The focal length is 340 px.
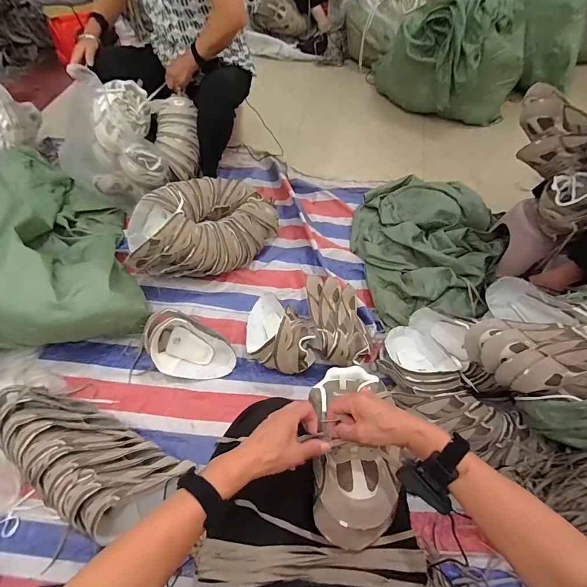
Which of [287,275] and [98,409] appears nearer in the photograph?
[98,409]

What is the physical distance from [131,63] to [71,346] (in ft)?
3.059

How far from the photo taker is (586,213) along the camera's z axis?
0.873 meters

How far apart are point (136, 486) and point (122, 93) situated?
3.657ft

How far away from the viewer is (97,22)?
3.776ft

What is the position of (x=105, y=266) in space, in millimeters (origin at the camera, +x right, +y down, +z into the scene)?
(-523, -69, 959)

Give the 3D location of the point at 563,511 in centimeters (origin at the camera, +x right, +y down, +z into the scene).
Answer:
(51.3, 41.7, 61.8)

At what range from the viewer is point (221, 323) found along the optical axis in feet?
3.481

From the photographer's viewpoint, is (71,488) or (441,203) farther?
(441,203)

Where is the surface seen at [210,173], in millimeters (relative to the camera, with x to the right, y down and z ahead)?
(-302, -429, 1291)

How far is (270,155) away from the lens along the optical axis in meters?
1.530

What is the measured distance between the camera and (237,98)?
120.1 cm

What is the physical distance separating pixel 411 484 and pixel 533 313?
0.626m

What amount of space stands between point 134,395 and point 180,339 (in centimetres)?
19.8

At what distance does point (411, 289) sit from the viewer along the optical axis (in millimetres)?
1049

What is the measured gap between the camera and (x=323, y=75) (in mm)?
1990

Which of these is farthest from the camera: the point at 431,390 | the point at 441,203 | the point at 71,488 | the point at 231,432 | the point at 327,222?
the point at 327,222

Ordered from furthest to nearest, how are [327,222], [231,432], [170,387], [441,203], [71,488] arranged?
[327,222] → [441,203] → [170,387] → [71,488] → [231,432]

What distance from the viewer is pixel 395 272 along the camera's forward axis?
3.653 feet

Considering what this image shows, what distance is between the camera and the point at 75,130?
3.927 feet

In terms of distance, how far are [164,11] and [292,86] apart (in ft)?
2.997

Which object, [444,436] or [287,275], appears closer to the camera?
[444,436]

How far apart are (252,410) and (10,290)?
697mm
